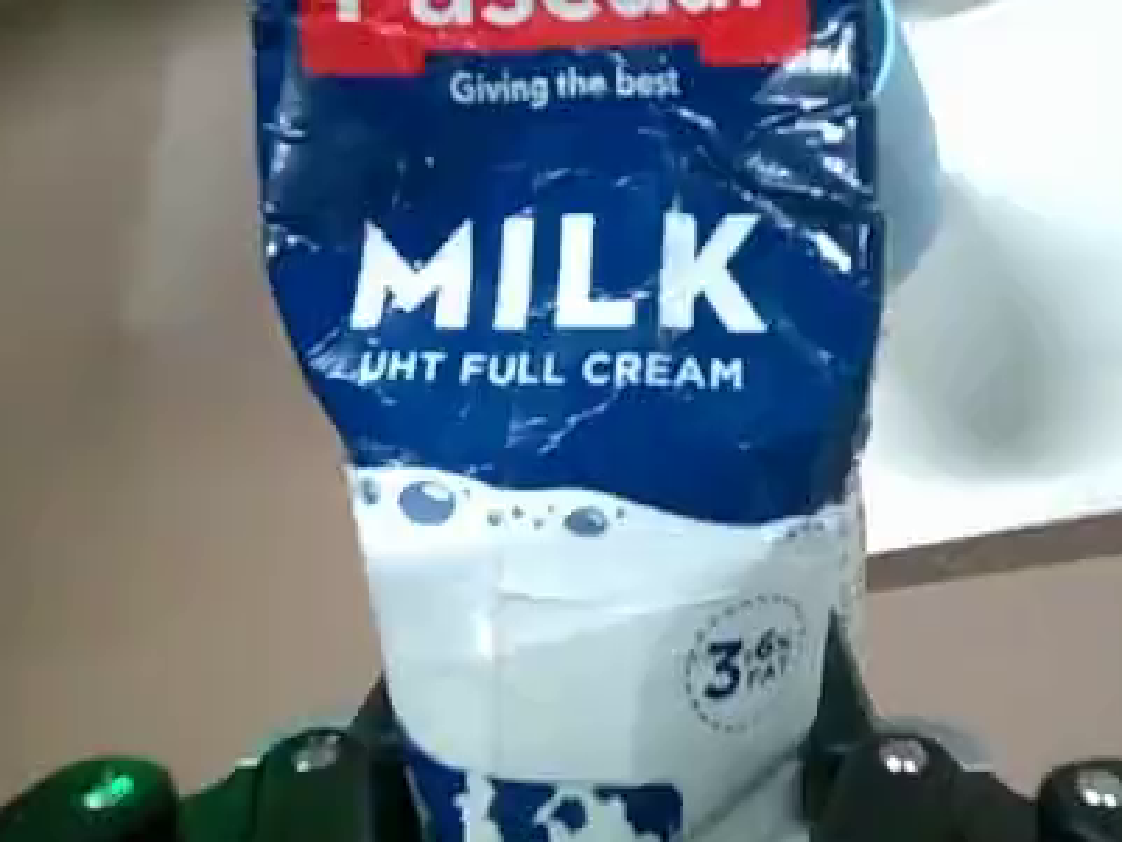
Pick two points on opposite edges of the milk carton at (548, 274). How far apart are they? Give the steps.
Actual size ≈ 5.5 cm
Endpoints: (272, 289), (881, 257)
Size in pixels = √((881 - 272)² + (289 - 257)²) = 610 px
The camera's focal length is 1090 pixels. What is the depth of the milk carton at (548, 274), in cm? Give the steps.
Depth = focal length · actual size / size in pixels = 1090 · 5.5 / 610 = 9.8 cm
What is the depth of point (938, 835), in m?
0.09
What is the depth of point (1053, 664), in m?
0.31
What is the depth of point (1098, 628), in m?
0.31
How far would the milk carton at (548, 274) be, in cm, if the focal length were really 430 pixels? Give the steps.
Depth = focal length · actual size / size in pixels = 430 · 5.5 / 610 = 3.9 cm
